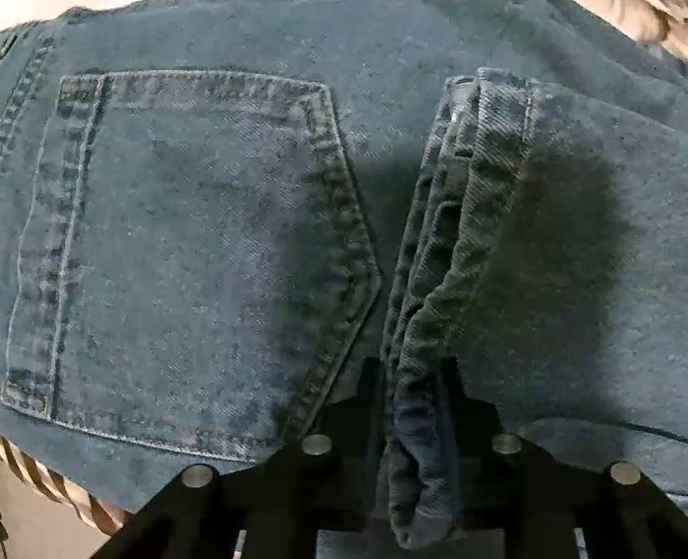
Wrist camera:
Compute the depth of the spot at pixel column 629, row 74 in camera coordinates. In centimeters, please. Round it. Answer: 12 centimeters
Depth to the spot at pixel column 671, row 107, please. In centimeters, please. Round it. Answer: 11 centimeters
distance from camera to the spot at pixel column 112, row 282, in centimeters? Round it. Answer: 12 centimeters
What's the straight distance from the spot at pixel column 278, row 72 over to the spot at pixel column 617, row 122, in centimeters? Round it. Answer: 13 centimeters
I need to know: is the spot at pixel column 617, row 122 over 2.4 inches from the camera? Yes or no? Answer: Yes
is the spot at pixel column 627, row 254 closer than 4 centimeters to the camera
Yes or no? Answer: No
